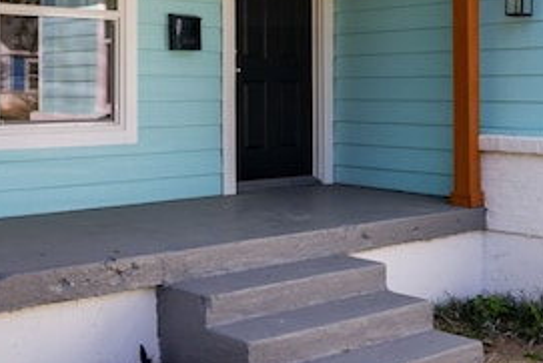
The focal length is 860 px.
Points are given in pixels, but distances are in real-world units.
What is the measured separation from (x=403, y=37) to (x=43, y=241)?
2.78m

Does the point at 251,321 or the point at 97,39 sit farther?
the point at 97,39

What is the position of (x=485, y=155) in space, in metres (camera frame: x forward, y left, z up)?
(5.02, -1.25, 0.16)

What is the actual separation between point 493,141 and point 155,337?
7.65 feet

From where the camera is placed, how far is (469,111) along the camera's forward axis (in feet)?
16.2

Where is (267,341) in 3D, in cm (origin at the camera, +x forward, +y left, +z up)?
(333, 2, -60)

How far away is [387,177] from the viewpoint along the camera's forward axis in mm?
5741

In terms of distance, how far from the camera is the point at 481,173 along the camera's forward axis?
16.5 ft

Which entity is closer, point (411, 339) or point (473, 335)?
point (411, 339)

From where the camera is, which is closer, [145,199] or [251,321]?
[251,321]

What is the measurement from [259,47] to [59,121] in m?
1.62

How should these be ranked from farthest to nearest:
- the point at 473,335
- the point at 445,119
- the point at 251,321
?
the point at 445,119
the point at 473,335
the point at 251,321

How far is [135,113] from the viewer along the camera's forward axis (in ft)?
16.4

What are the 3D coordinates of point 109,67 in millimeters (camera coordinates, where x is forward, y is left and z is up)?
(4919, 939, 662)

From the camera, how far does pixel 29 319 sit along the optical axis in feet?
11.0

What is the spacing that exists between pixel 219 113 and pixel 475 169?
5.28 feet

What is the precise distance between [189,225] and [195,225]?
1.2 inches

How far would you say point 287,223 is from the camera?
437cm

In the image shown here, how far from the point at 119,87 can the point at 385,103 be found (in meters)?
1.81

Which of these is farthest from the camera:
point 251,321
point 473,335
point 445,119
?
point 445,119

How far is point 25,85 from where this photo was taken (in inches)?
181

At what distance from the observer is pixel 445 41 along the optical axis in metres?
5.26

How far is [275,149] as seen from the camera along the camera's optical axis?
233 inches
